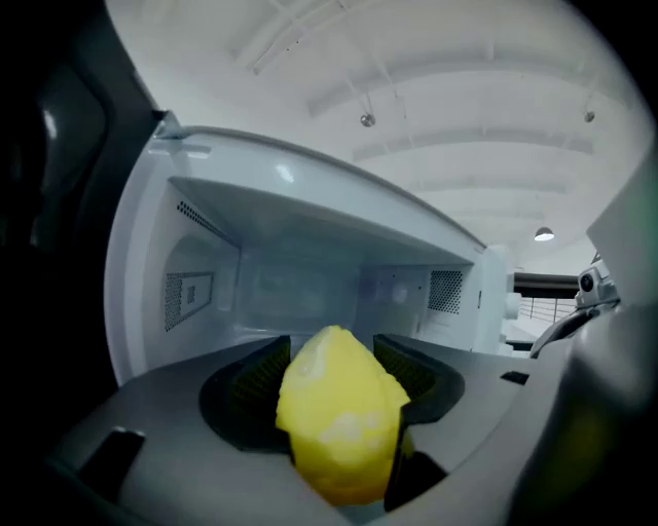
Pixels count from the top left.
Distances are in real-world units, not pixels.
The point at (329, 216) and the point at (445, 289) are 0.186m apart.
Comparing the point at (403, 305) and the point at (434, 239), the smaller distance from the camera belongs to the point at (434, 239).
The 3D distance between the point at (403, 305) and the point at (324, 201) comes to 0.232m.
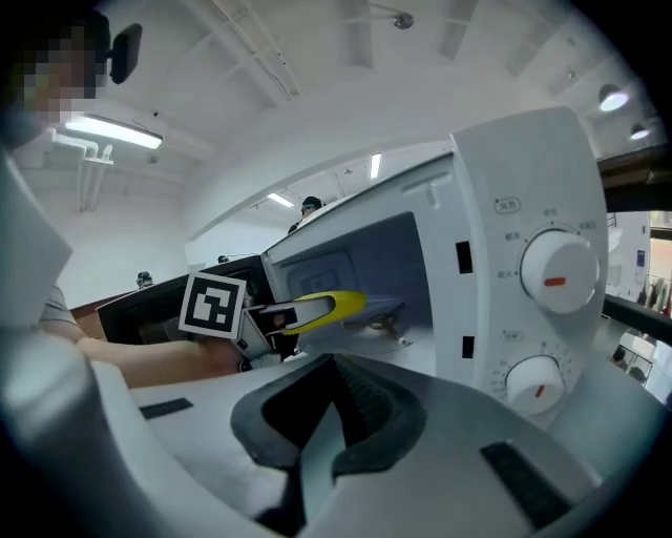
The point at (460, 228) and the point at (380, 353) are 0.209m apart.
Comparing the point at (380, 353) and the point at (349, 165), the smaller distance from the camera belongs to the point at (380, 353).
The 3D distance between the point at (434, 160) and the point at (465, 222) comes to 0.048m.
